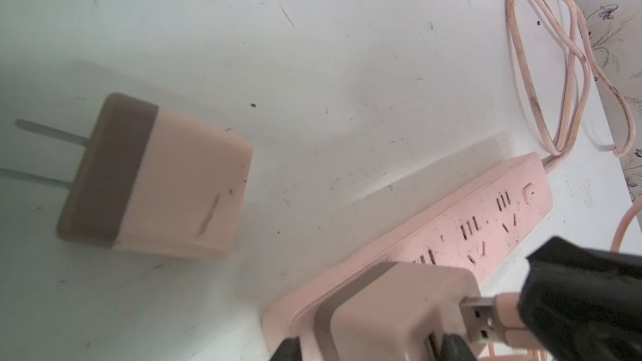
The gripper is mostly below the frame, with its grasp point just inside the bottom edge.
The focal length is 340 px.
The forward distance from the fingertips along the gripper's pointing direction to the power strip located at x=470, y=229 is 9 cm.
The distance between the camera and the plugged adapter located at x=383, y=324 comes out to 9 cm.
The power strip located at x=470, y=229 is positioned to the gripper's right.
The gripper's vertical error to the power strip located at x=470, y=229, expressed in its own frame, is 3 cm down.
